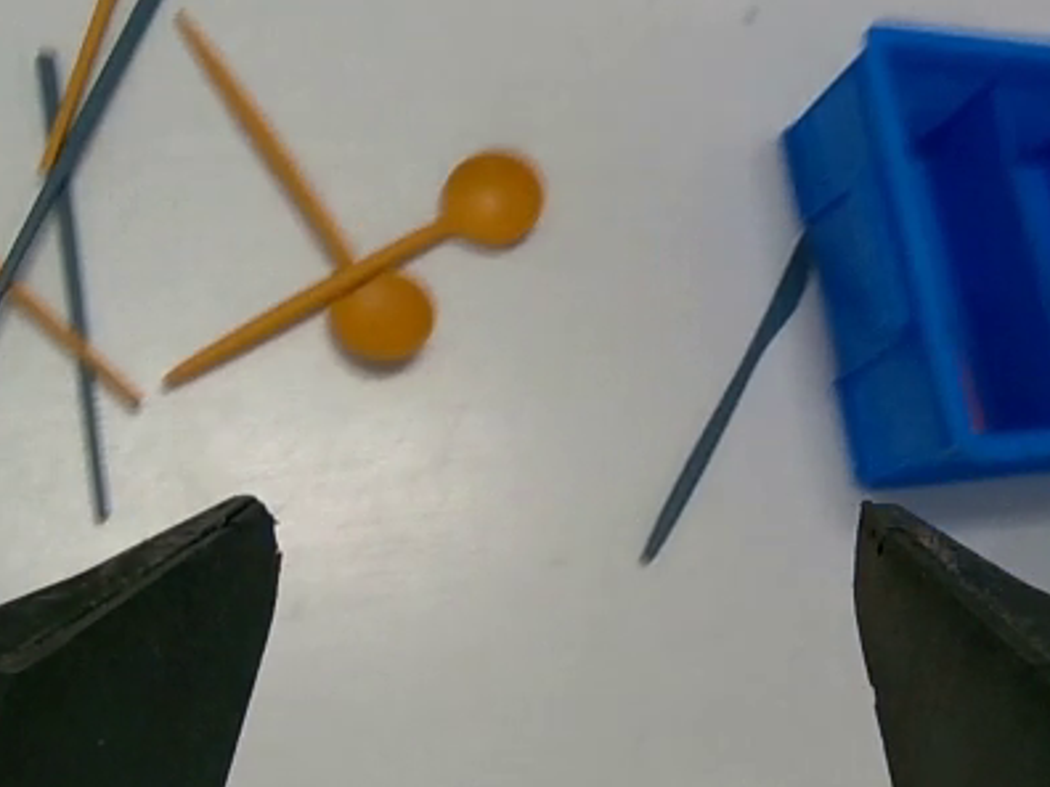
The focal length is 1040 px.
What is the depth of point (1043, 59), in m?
0.49
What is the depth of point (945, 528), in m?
0.50
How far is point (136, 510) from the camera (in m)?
0.38
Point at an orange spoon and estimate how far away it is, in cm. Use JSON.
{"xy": [491, 197], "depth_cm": 45.0}
